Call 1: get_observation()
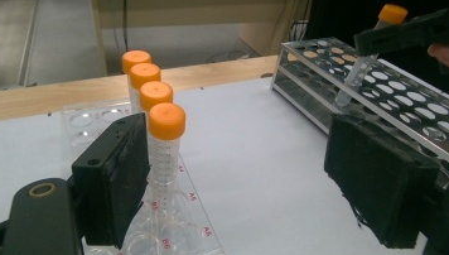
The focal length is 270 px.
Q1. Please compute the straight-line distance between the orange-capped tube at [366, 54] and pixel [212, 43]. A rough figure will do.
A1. ~81 in

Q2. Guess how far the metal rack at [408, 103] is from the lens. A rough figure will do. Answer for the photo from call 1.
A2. 11 in, roughly.

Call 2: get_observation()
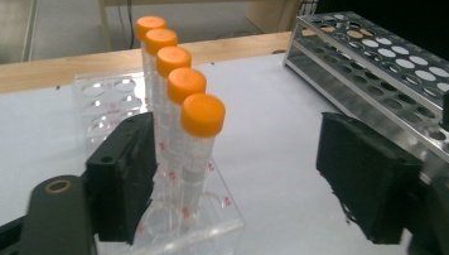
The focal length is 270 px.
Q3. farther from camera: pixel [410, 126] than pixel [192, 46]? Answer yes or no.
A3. No.

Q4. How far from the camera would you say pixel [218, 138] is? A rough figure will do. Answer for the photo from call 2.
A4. 11 in.

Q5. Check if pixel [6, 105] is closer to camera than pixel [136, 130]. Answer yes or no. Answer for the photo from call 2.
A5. No.

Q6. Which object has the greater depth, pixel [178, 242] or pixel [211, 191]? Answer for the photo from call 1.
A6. I'd go with pixel [211, 191].

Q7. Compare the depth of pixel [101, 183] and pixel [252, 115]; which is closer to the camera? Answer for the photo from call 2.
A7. It's pixel [101, 183].

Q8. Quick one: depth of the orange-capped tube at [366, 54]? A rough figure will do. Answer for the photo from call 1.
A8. Somewhere near 11 in.

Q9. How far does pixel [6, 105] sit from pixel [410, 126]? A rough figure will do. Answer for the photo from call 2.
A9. 16 in

